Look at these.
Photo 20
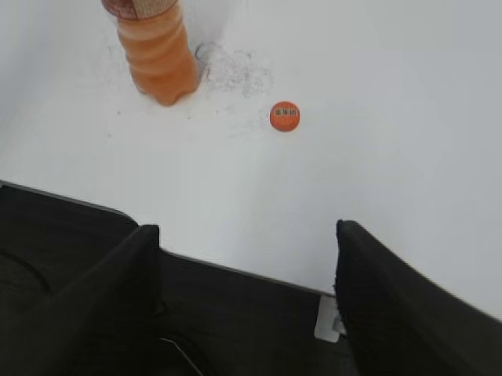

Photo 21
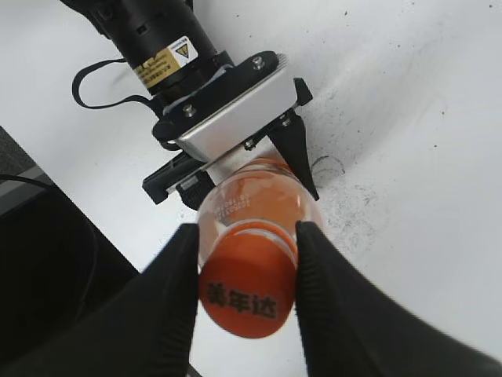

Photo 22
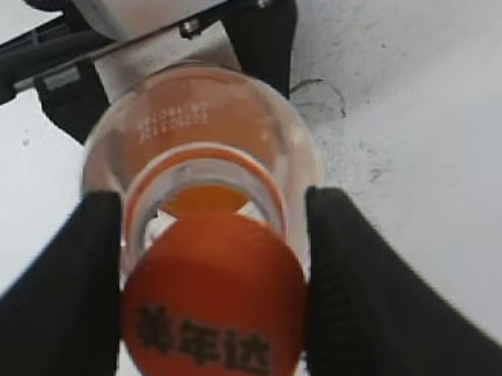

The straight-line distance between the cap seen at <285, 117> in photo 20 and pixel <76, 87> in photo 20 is 21.1 centimeters.
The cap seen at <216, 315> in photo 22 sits 10.7 centimeters from the camera.
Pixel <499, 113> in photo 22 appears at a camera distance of 36.3 centimeters.
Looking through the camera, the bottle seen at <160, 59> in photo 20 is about 32.4 centimeters away.
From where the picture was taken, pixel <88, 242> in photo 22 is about 10.0 centimeters away.
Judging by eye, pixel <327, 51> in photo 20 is 41.4 centimeters from the camera.
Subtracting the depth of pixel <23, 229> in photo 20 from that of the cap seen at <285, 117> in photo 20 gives -70.4 centimeters.
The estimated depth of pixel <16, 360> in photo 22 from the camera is 7.7 centimeters.
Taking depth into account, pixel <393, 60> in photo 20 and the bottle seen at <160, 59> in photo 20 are 24.3 centimeters apart.
